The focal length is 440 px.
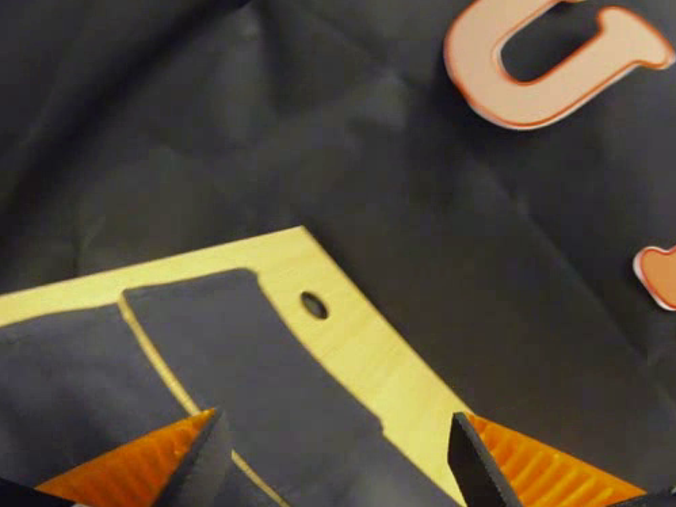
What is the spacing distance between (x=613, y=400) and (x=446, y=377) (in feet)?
1.07

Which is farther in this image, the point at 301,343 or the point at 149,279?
the point at 301,343

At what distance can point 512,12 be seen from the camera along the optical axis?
1.801 ft

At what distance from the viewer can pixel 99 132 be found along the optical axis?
0.71m

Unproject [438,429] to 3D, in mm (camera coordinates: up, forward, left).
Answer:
(-329, 646, -163)

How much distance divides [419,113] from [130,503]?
2.404ft

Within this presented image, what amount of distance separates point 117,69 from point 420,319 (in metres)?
0.75

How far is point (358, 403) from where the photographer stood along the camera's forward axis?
0.56 metres

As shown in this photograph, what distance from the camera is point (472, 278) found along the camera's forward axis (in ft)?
2.35

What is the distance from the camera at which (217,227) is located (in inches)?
34.47

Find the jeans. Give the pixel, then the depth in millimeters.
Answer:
[275,415], 451 millimeters

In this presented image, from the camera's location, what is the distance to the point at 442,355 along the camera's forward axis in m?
0.78

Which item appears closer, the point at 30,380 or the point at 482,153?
the point at 30,380

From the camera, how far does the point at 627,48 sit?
46.0 centimetres

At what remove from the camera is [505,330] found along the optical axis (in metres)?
0.70

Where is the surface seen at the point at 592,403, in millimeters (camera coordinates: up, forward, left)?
(-306, 630, -448)

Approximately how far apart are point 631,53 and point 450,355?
2.183ft

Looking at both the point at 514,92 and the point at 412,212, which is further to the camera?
the point at 412,212
